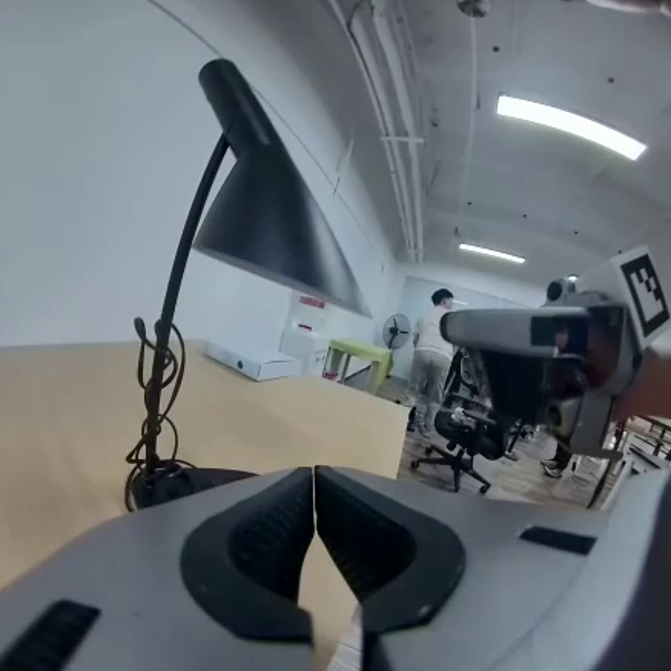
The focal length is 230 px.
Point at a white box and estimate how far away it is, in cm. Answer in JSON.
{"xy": [261, 366], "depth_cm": 72.8}
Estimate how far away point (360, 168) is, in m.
2.113
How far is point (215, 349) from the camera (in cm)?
84.0
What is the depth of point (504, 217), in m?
3.143
